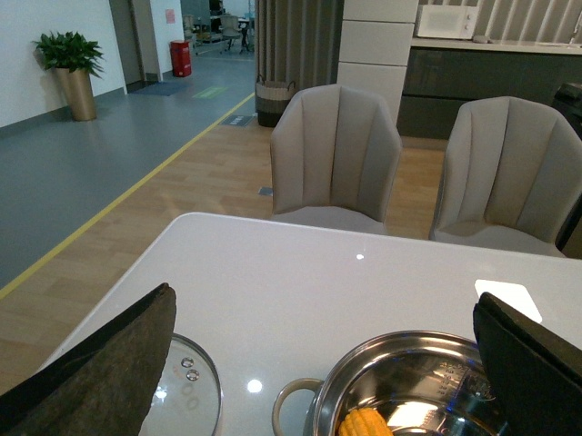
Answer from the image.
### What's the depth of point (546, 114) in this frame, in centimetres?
121.5 cm.

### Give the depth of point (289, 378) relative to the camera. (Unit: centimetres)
49.7 cm.

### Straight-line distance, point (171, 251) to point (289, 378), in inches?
14.8 in.

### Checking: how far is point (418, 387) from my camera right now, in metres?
0.380 m.

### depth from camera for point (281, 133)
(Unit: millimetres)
1328 mm.

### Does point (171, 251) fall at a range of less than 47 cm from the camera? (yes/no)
No.

